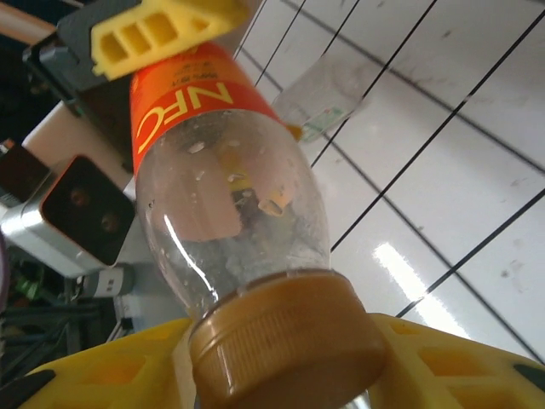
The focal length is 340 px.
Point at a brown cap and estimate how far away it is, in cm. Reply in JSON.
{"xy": [285, 336], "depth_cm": 6.5}
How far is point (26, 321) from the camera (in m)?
3.098
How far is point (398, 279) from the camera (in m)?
0.320
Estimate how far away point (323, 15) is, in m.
0.447
